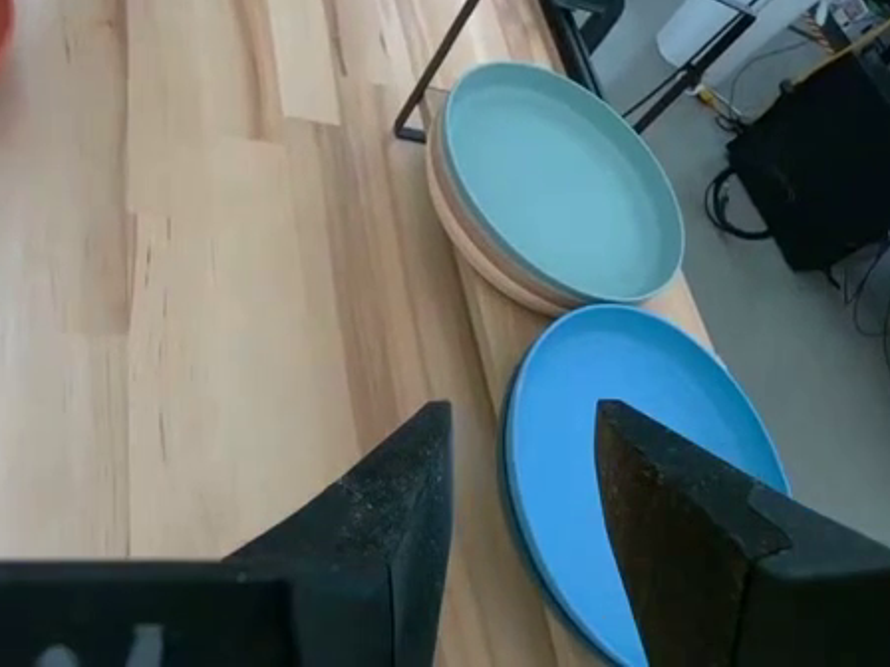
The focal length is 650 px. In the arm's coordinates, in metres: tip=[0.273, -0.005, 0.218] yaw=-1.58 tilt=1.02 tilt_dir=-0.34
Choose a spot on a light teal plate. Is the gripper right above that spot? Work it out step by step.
Light teal plate: at (565, 189)
Where the gripper would land: (242, 614)
Error right in the picture ≈ 0.160 m
Error up in the picture ≈ 0.284 m
Picture right, in the arm's axes = (cos(yaw), sin(yaw)) = (cos(-1.58), sin(-1.58)) = (-0.009, -1.000)
Picture up, in the arm's axes = (-sin(yaw), cos(yaw)) = (1.000, -0.009)
Move = error right × picture right + error up × picture up = 0.160 × (-0.009, -1.000) + 0.284 × (1.000, -0.009) = (0.283, -0.163) m
Target = tip + move = (0.273, -0.005) + (0.283, -0.163) = (0.556, -0.168) m
Distance to move = √(0.283² + (-0.163)²) = 0.327 m
Lined up (within 0.02 m)? 0.327 ≥ 0.02, so no
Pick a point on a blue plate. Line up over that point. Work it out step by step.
Blue plate: at (608, 352)
Where the gripper would land: (242, 614)
Error right in the picture ≈ 0.173 m
Error up in the picture ≈ 0.148 m
Picture right, in the arm's axes = (cos(yaw), sin(yaw)) = (cos(-1.58), sin(-1.58)) = (-0.009, -1.000)
Picture up, in the arm's axes = (-sin(yaw), cos(yaw)) = (1.000, -0.009)
Move = error right × picture right + error up × picture up = 0.173 × (-0.009, -1.000) + 0.148 × (1.000, -0.009) = (0.146, -0.174) m
Target = tip + move = (0.273, -0.005) + (0.146, -0.174) = (0.419, -0.179) m
Distance to move = √(0.146² + (-0.174)²) = 0.227 m
Lined up to begin with (within 0.02 m)? 0.227 ≥ 0.02, so no
